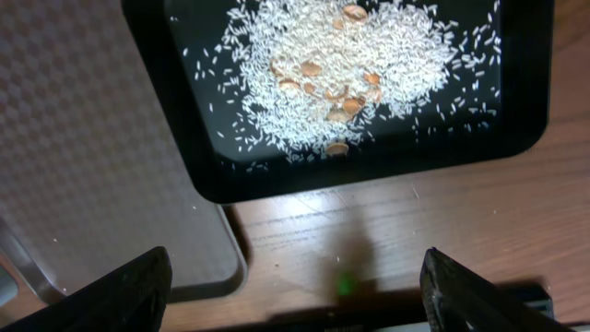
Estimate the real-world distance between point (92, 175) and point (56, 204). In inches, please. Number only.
2.7
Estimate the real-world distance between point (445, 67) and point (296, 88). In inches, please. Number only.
4.6
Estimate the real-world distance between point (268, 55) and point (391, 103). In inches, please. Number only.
4.3
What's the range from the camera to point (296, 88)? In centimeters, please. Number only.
25.0
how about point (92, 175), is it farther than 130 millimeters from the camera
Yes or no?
Yes.
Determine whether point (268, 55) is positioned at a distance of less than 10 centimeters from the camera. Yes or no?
No.
